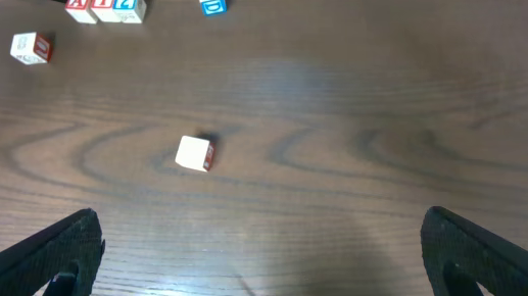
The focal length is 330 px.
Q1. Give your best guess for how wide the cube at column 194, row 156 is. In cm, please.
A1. 3.7 centimetres

